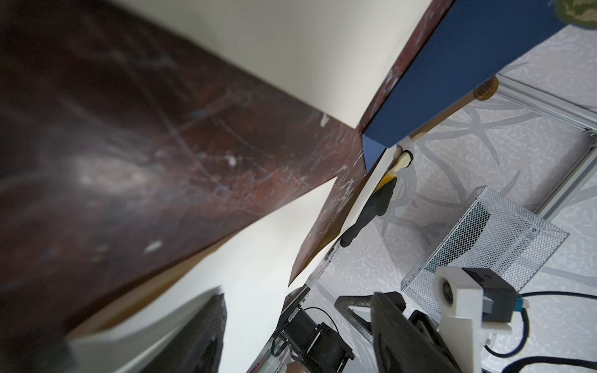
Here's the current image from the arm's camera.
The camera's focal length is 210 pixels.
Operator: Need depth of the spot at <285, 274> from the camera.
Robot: The camera is 19.0cm from the spot at <285, 274>.
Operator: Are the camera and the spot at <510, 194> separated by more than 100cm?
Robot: no
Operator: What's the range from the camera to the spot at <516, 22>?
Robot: It's 11.0cm away.
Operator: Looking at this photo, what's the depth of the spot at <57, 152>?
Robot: Close to 2.6cm.
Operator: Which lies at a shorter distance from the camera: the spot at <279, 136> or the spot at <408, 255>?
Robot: The spot at <279, 136>, by the look of it.
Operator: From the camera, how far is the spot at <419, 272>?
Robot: Maybe 57.6cm.
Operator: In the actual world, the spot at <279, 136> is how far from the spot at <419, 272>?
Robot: Estimated: 66.2cm.
